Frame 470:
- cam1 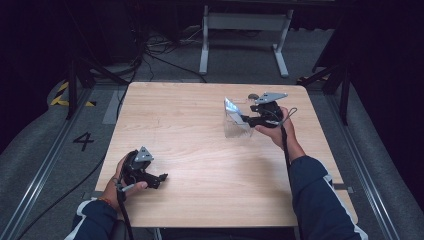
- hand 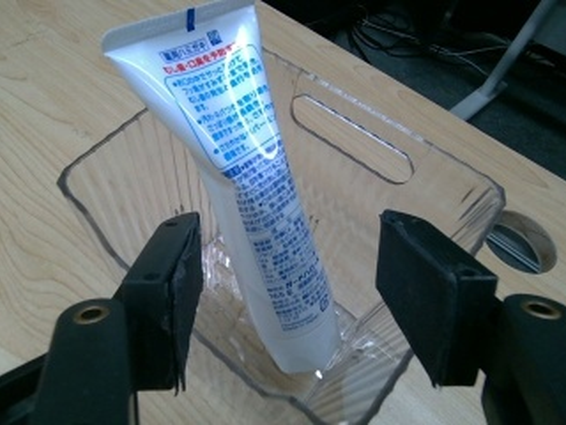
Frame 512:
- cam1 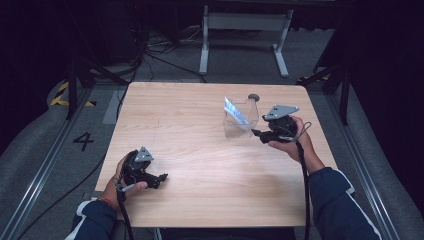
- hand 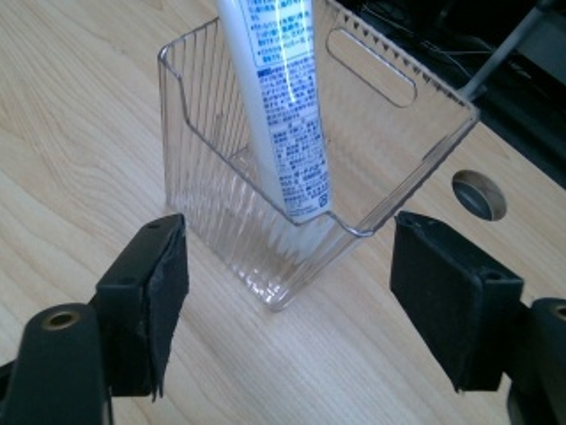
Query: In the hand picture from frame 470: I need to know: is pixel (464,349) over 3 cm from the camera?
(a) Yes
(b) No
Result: (a) Yes
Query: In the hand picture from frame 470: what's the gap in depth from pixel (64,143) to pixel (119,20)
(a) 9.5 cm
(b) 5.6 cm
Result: (a) 9.5 cm
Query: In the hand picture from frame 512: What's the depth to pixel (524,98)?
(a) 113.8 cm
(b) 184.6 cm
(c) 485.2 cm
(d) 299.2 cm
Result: (b) 184.6 cm
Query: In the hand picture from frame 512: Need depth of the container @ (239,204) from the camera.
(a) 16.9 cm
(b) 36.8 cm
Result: (a) 16.9 cm
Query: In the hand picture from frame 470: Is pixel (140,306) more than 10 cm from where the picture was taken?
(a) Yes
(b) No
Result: (b) No
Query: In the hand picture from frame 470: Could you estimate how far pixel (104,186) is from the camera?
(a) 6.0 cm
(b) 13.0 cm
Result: (b) 13.0 cm
